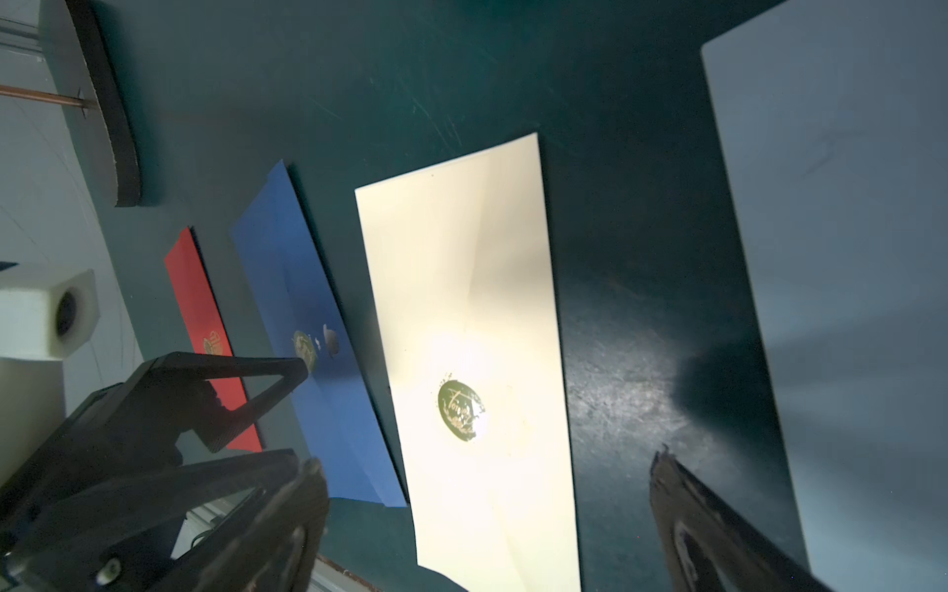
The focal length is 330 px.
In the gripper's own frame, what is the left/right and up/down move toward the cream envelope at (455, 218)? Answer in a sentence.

Aligning the claw with the cream envelope at (455, 218) in the gripper's own frame takes 0.5 inches to the left and 1.9 inches up.

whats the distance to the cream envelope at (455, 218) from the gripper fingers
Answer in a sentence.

The Euclidean distance from the gripper fingertips to the cream envelope is 3.9 inches.

